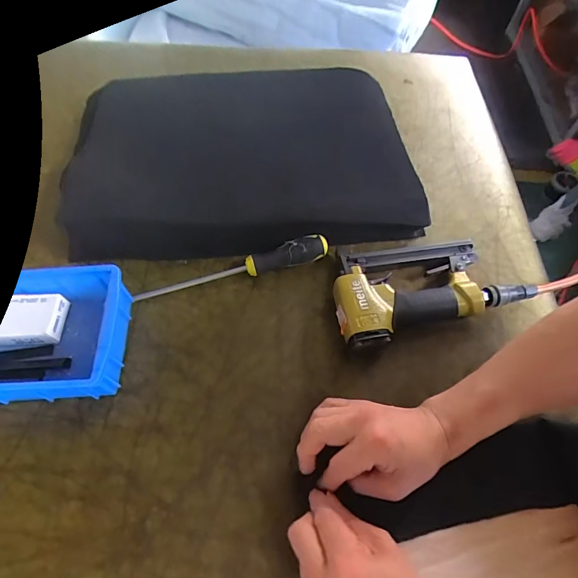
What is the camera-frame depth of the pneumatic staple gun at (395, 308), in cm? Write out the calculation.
Edge pixels: (335, 316), (481, 289)
Physical size across the view ≈ 18.3 cm
Size in pixels = √((481 - 335)² + (316 - 289)²) = 148 px
Focal length ≈ 380 px
Distance = focal length × physical size / size in pixels = 380 × 18.3 / 148 = 47.0 cm
